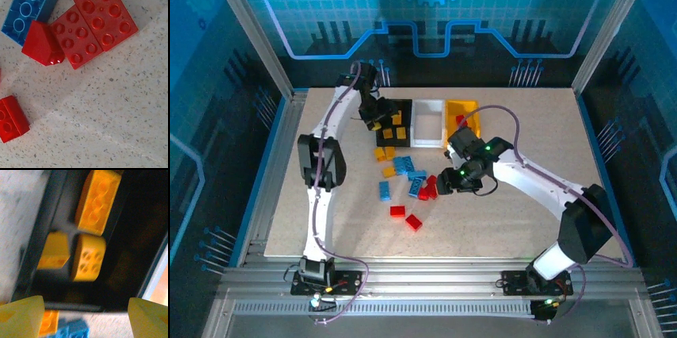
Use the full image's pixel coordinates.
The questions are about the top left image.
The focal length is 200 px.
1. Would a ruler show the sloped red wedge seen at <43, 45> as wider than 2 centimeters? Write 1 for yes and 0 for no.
1
